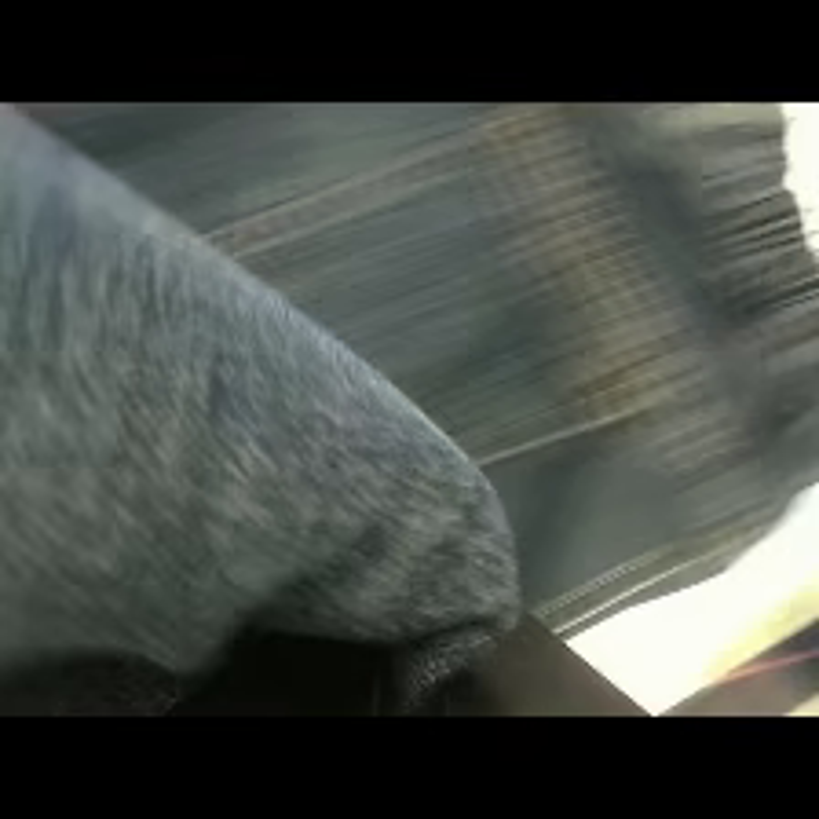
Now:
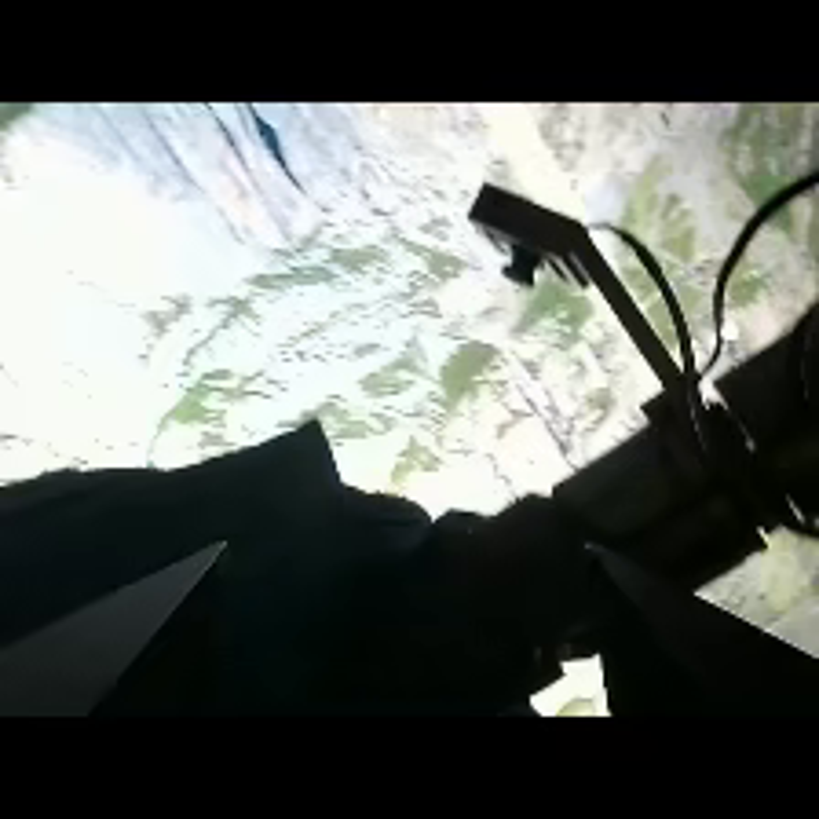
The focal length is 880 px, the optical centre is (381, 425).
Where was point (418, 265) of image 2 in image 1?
out of view
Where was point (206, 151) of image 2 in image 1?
out of view
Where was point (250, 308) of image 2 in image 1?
out of view
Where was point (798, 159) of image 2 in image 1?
out of view
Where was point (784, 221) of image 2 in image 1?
out of view
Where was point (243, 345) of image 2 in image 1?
out of view
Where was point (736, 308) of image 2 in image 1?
out of view
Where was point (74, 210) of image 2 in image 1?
out of view
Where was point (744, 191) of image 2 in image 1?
out of view
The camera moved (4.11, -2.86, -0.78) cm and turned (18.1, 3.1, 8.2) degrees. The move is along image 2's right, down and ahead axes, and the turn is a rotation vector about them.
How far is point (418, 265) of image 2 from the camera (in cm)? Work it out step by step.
Match in image 1: out of view, so can't triangulate
Depth by eye ≈ 50.9 cm
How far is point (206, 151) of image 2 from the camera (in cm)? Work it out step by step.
Match in image 1: out of view, so can't triangulate
Depth by eye ≈ 44.4 cm
